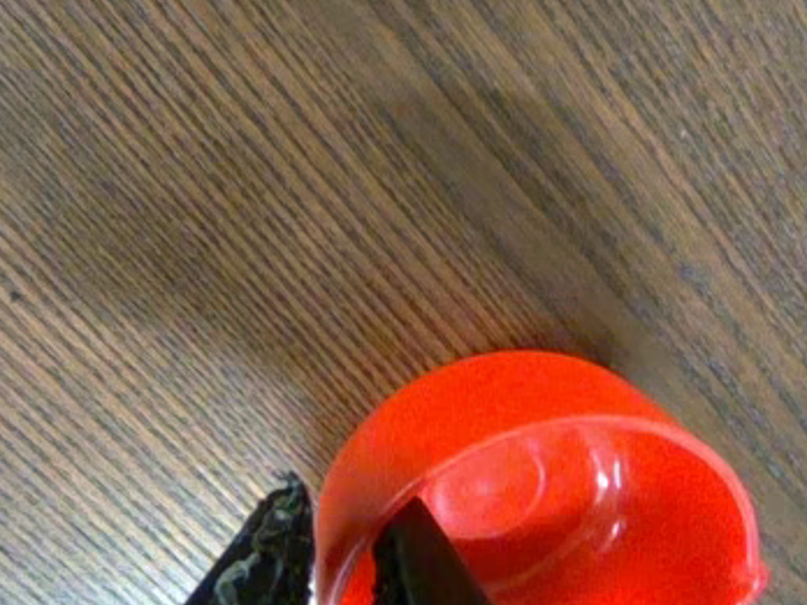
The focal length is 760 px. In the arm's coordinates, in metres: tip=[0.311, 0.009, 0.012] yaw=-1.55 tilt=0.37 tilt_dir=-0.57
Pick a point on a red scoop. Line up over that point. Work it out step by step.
Red scoop: at (592, 508)
Going straight down, the gripper lands at: (350, 531)
Error right in the image ~ 0.044 m
Error up in the image ~ -0.010 m, ignoring height (the point only appears above the landing spot because of the viewpoint)
Image right, in the arm's axes = (cos(yaw), sin(yaw)) = (cos(-1.55), sin(-1.55)) = (0.021, -1.000)
Image up, in the arm's axes = (-sin(yaw), cos(yaw)) = (1.000, 0.021)
Move = error right * image right + error up * image up = 0.044 * (0.021, -1.000) + (-0.010) * (1.000, 0.021) = (-0.009, -0.044) m
New position = tip + move = (0.311, 0.009) + (-0.009, -0.044) = (0.302, -0.035) m
Length of the move = sqrt((-0.009)**2 + (-0.044)**2) = 0.045 m
Lined up already (within 0.02 m)? 0.045 >= 0.02, so no
